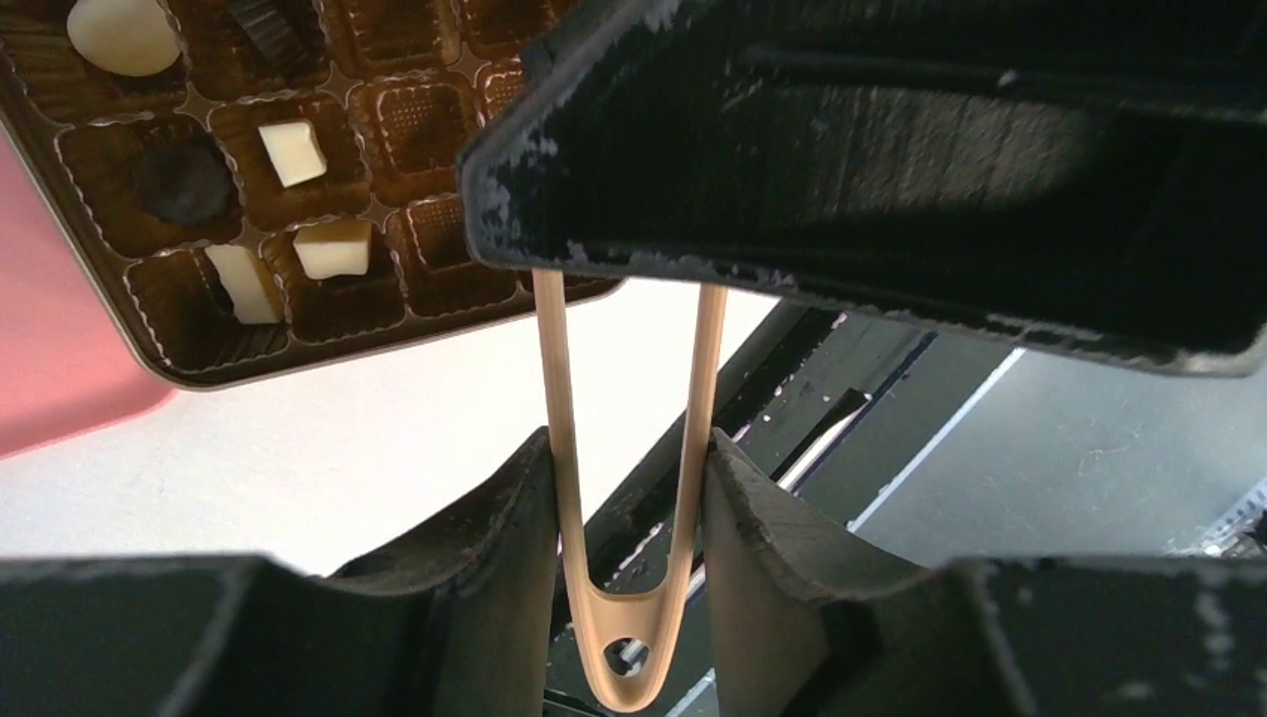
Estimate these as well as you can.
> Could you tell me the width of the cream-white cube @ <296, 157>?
Around 1.6 centimetres.
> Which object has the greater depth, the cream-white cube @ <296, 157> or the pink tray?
The pink tray.
